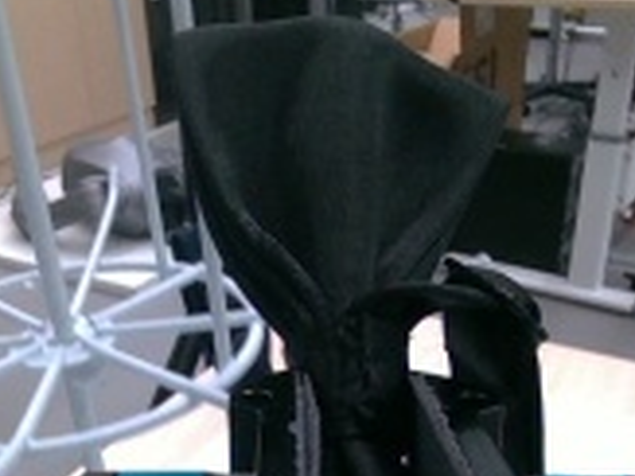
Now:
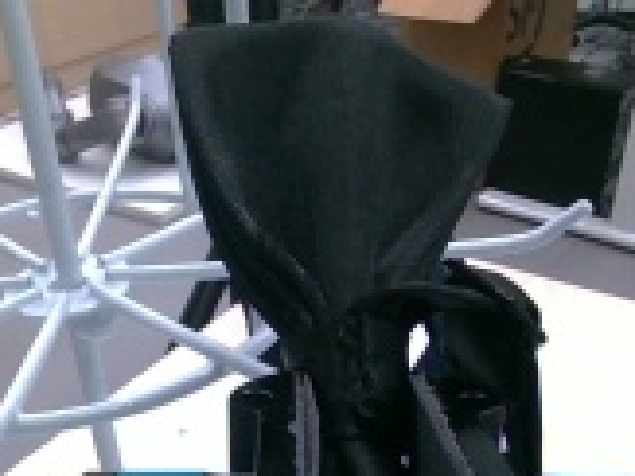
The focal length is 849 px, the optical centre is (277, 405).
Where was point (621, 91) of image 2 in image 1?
[571, 157]
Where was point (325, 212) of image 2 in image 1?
moved
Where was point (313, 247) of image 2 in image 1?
moved
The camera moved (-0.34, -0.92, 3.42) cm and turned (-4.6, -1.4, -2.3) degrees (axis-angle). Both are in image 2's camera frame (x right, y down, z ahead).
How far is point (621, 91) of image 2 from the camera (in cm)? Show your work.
Same point in image 1: (571, 157)
Lens distortion: small
Corrected for the turn = (571, 157) rotated by (4.6, 1.4, 2.3) degrees = (614, 91)
Shift in x = 614 - 621 = -7 px, too small to triangulate
Depth by eye ≈ 187.5 cm
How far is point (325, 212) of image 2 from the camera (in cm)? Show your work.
Same point in image 1: it moved, so can't triangulate
Depth by eye ≈ 9.1 cm
